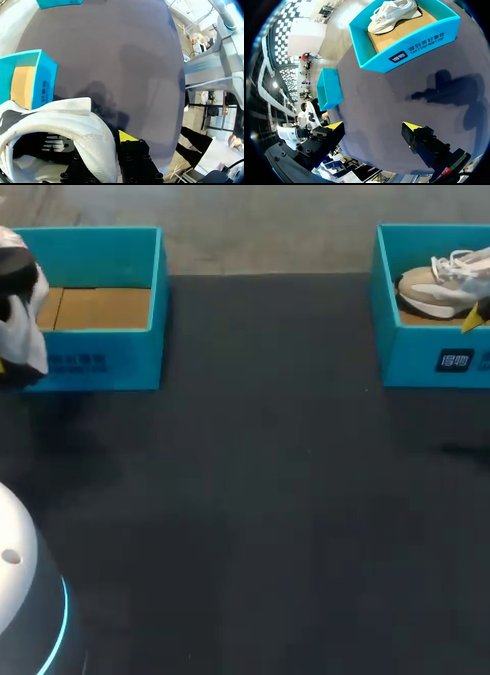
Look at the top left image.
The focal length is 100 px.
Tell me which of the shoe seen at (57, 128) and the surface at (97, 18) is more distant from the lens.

the surface at (97, 18)

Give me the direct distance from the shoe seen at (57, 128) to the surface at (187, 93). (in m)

1.260 metres

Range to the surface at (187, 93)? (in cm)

99.5 centimetres

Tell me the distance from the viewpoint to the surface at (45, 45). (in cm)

30.0 centimetres

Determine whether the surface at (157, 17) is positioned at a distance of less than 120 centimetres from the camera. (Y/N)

Y

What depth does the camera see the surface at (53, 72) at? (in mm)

292 millimetres

